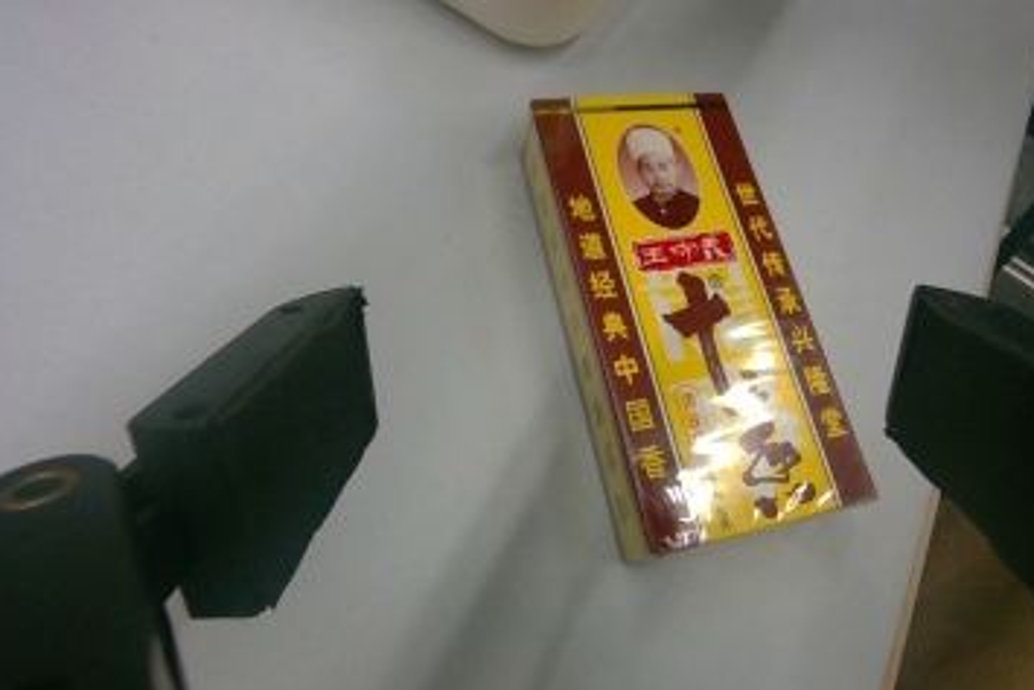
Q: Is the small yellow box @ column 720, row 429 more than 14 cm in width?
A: no
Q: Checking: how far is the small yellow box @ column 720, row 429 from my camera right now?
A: 6 in
